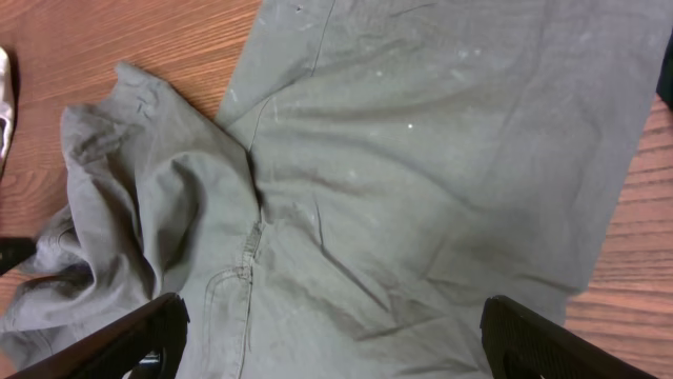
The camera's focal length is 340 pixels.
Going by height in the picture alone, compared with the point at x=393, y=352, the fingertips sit higher.
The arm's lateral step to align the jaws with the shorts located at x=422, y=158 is 7 cm to the right.
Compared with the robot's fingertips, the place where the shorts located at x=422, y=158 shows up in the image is higher.
